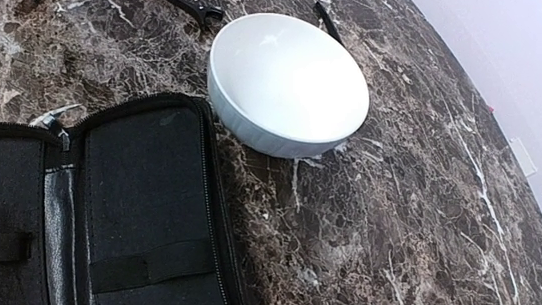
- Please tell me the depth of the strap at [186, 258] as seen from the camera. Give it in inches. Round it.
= 7
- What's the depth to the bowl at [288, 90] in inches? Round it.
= 11
